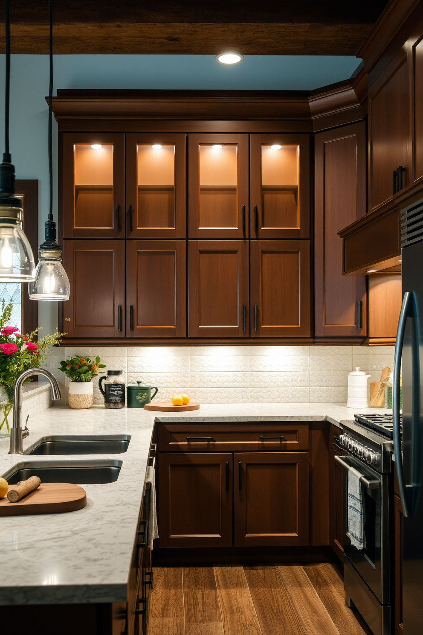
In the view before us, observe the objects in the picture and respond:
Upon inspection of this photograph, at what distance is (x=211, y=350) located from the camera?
372cm

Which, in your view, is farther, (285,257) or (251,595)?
(285,257)

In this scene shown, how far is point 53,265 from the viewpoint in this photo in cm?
177

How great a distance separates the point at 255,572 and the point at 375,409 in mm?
1271

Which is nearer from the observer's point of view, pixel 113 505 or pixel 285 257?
pixel 113 505

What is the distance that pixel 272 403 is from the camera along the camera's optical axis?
12.2ft

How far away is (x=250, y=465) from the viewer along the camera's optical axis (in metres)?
3.18

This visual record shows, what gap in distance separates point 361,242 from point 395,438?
1.19m

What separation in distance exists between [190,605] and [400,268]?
2150 mm

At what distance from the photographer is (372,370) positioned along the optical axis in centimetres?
367

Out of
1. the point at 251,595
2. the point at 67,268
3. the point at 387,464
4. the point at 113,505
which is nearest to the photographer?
the point at 113,505

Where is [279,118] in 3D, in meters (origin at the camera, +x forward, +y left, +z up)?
(3.45, -0.45, 1.33)

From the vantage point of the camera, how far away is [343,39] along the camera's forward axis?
2982 mm

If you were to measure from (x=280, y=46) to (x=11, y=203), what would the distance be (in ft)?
7.76

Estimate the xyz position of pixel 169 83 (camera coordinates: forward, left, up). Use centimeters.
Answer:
(386, 32, 174)

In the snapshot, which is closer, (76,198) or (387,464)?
(387,464)

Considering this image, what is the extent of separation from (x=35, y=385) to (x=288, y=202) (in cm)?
213

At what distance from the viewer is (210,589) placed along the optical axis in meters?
2.87

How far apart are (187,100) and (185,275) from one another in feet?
3.71

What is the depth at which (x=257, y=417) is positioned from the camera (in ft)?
10.4

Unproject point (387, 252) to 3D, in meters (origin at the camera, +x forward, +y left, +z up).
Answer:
(2.31, -0.79, 0.29)

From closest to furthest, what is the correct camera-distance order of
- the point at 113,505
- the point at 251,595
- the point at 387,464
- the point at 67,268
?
the point at 113,505, the point at 387,464, the point at 251,595, the point at 67,268

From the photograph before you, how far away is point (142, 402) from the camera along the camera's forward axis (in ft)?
11.5
